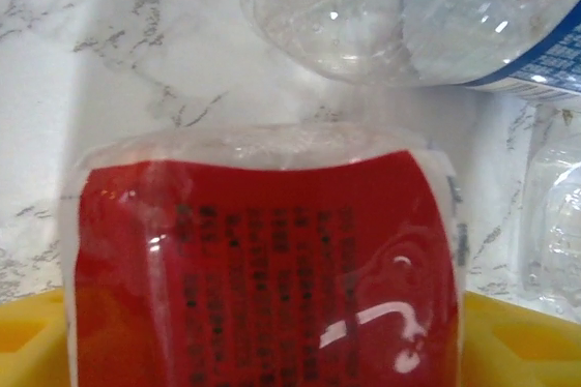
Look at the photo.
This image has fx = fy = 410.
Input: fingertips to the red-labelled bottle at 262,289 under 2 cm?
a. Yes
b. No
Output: b
